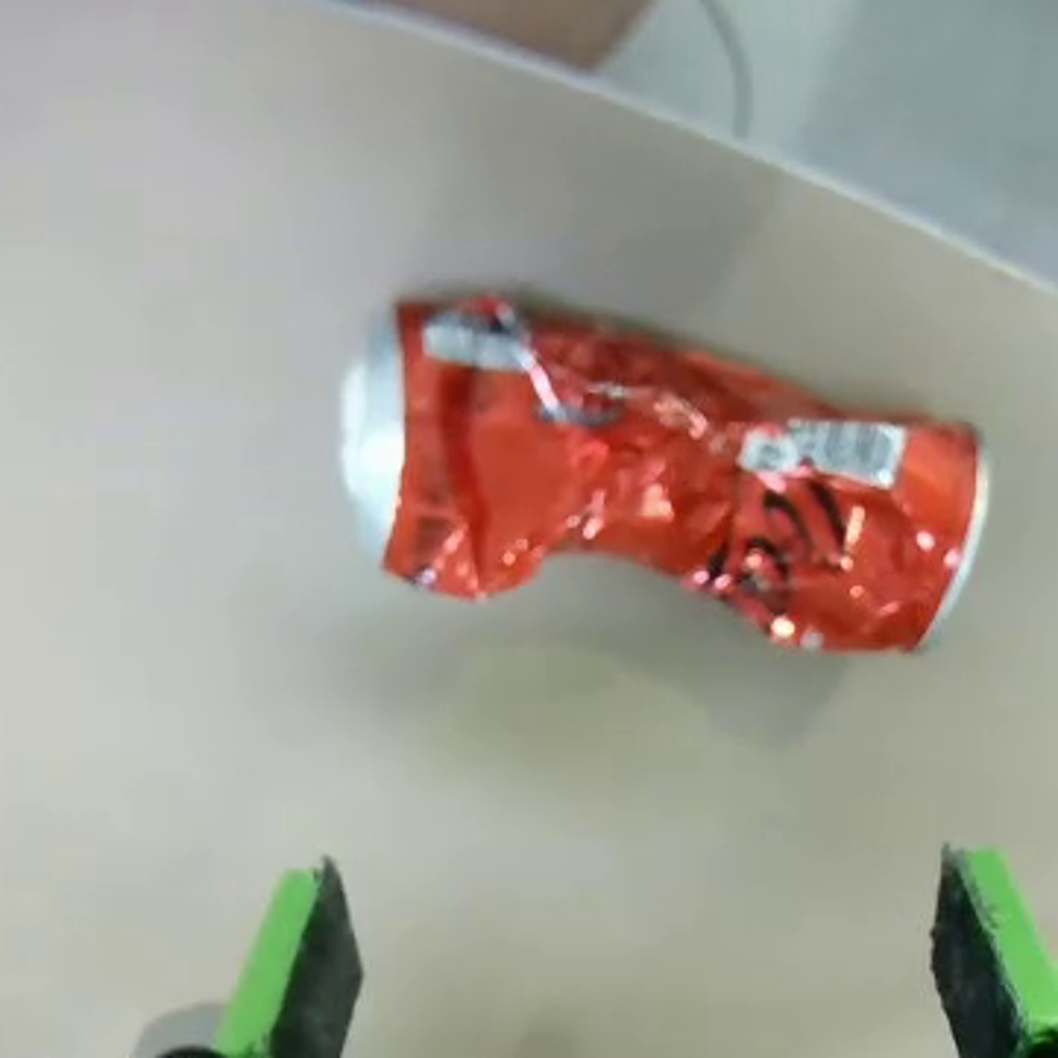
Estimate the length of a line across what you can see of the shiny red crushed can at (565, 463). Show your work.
True size ≈ 12.2 cm
Edge pixels: (341, 419), (976, 546)
Size in pixels = √((976 − 341)² + (546 − 419)²) = 648 px
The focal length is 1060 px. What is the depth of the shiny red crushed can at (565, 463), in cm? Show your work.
Depth = focal length × true size / size in pixels = 1060 × 12.2 / 648 = 20.0 cm
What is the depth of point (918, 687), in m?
0.25
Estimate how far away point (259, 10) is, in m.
0.21
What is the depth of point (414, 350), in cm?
18.5
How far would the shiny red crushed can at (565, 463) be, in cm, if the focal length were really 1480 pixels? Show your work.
Depth = focal length × true size / size in pixels = 1480 × 12.2 / 648 = 27.9 cm
